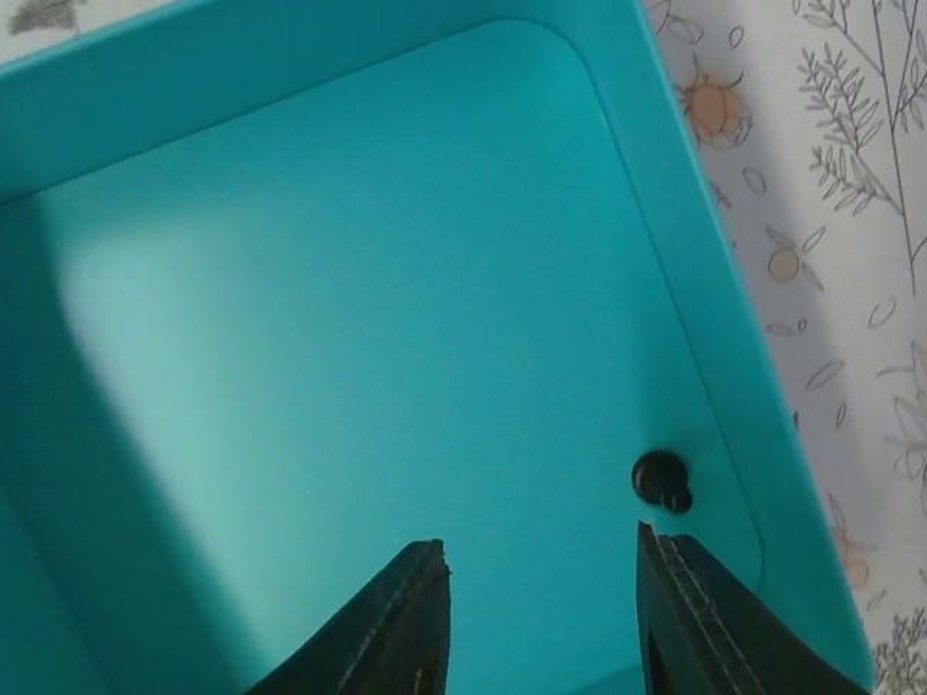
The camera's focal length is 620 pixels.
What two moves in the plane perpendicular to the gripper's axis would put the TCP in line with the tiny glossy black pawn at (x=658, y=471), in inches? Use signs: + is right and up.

[1.1, -1.3]

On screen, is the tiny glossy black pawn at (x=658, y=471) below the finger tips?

no

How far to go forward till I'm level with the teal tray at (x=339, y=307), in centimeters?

8.2

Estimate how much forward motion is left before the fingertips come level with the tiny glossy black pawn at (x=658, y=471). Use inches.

2.9

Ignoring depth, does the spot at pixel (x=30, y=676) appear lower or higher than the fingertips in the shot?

lower

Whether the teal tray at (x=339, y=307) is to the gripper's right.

no

